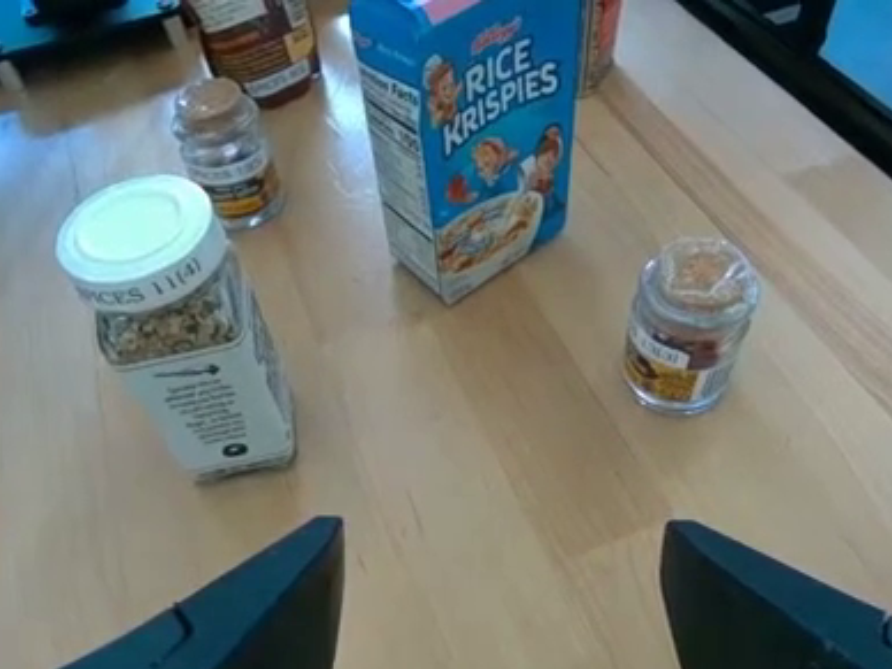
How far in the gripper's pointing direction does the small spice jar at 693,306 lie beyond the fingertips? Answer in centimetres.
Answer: 14.7 cm
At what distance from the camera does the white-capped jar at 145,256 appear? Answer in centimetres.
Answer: 19.9 cm
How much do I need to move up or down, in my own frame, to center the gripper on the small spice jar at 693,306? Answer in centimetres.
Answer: 0.7 cm up
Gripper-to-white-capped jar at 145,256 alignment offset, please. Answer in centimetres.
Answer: 8.7 cm to the left, then 2.9 cm up
